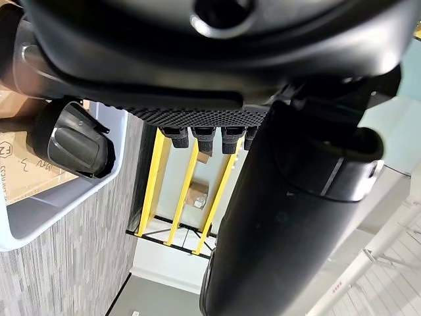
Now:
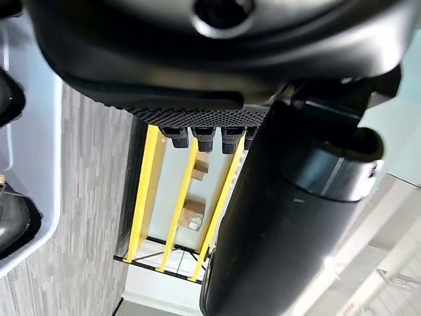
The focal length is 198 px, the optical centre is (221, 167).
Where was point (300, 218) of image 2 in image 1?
on the gripper
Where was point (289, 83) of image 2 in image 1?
on the gripper
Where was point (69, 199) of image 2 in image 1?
hidden
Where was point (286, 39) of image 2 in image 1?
on the gripper
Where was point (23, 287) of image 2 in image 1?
[59, 241]
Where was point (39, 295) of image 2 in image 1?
[70, 251]
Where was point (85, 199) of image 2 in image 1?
hidden
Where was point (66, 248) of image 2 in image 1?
[92, 214]
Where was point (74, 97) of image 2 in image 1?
hidden
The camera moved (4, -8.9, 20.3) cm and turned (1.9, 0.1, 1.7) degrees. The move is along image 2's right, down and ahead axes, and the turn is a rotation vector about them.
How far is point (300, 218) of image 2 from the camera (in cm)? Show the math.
Same point in image 1: it moves with the camera, so can't triangulate
Depth ≈ 6.6 cm
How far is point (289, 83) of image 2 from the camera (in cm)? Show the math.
Same point in image 1: it moves with the camera, so can't triangulate
Depth ≈ 5.9 cm
